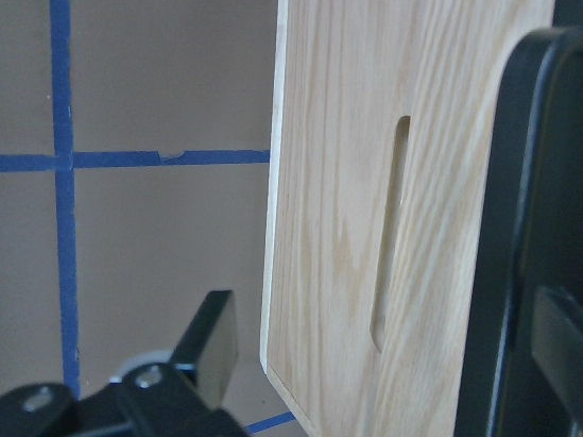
To get the tool pointing straight at the handle at <510, 246>, which way do I go and by how much? 3.2 cm right and 2.6 cm up, then it's aligned.
How far does the camera sit from the handle at <510, 246>? The depth is 13.3 cm.
